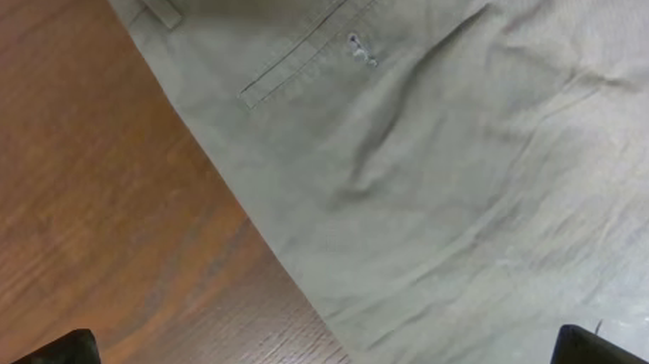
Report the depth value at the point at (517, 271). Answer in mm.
262mm
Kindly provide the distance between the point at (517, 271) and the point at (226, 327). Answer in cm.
18.0cm
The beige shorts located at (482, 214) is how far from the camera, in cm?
25.7cm
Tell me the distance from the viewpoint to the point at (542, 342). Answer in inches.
10.5in
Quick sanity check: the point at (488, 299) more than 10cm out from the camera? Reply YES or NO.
YES
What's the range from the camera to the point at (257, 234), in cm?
28.8cm
